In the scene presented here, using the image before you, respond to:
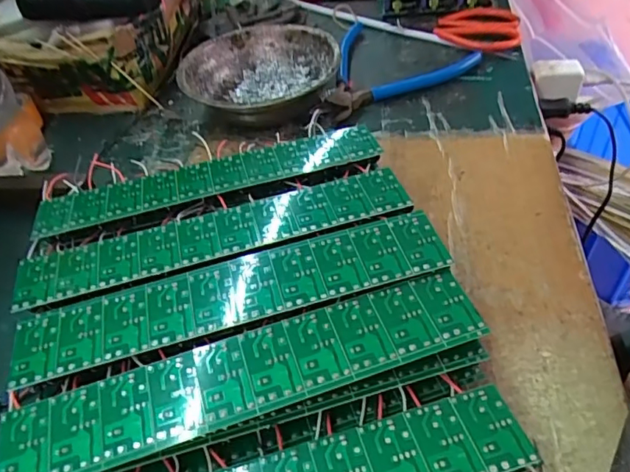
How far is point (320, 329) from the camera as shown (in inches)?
9.14

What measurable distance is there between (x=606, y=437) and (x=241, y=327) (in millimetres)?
167

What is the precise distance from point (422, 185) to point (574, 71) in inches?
11.12

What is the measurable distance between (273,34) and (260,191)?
21.4 cm

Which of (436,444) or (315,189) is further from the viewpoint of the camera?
(315,189)

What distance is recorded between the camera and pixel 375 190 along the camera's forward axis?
0.29 m

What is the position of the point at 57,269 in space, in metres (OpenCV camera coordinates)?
(-0.130, 0.017, 0.267)

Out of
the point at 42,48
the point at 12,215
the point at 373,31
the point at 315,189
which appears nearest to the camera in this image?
the point at 315,189

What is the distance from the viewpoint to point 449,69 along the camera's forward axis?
444mm

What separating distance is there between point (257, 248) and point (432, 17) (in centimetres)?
37.0

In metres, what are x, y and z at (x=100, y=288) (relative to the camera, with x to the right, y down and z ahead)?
(-0.104, 0.025, 0.256)

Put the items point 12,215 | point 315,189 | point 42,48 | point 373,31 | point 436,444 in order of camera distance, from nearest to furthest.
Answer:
1. point 436,444
2. point 315,189
3. point 12,215
4. point 42,48
5. point 373,31

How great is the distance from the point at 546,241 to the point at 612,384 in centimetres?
9.3

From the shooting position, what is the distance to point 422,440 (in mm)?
211

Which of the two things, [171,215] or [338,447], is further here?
[171,215]

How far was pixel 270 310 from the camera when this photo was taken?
0.781 feet

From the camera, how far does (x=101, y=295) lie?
0.833 feet

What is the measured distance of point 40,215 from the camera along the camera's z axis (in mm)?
303

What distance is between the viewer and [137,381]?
8.79 inches

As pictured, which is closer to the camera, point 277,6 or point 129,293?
point 129,293

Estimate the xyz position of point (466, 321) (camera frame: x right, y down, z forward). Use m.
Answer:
(0.066, 0.037, 0.228)

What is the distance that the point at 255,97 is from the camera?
445mm

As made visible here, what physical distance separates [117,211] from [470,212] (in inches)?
8.38
